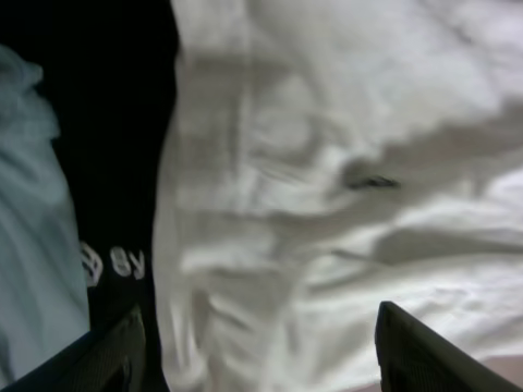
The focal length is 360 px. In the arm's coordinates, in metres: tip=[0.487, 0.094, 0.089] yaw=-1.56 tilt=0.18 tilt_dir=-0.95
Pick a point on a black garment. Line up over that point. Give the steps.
Black garment: pixel (100, 44)
Going straight down, the gripper lands at: (237, 216)
Error right in the image: about -0.048 m
Error up in the image: about 0.072 m
Image right, in the arm's axes = (cos(yaw), sin(yaw)) = (cos(-1.56), sin(-1.56)) = (0.011, -1.000)
Image up, in the arm's axes = (-sin(yaw), cos(yaw)) = (1.000, 0.011)
Move = error right * image right + error up * image up = -0.048 * (0.011, -1.000) + 0.072 * (1.000, 0.011) = (0.071, 0.049) m
Target = tip + move = (0.487, 0.094) + (0.071, 0.049) = (0.558, 0.143) m
Length of the move = sqrt(0.071^2 + 0.049^2) = 0.086 m
Lined up already (within 0.02 m)? 0.086 >= 0.02, so no
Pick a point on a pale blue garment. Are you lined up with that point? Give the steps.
Pale blue garment: pixel (1, 292)
Going straight down, the gripper lands at: (237, 216)
Error right in the image: about -0.096 m
Error up in the image: about -0.021 m
Image right, in the arm's axes = (cos(yaw), sin(yaw)) = (cos(-1.56), sin(-1.56)) = (0.011, -1.000)
Image up, in the arm's axes = (-sin(yaw), cos(yaw)) = (1.000, 0.011)
Move = error right * image right + error up * image up = -0.096 * (0.011, -1.000) + (-0.021) * (1.000, 0.011) = (-0.022, 0.096) m
Target = tip + move = (0.487, 0.094) + (-0.022, 0.096) = (0.465, 0.190) m
Length of the move = sqrt((-0.022)^2 + 0.096^2) = 0.098 m
Lined up (within 0.02 m)? 0.098 >= 0.02, so no
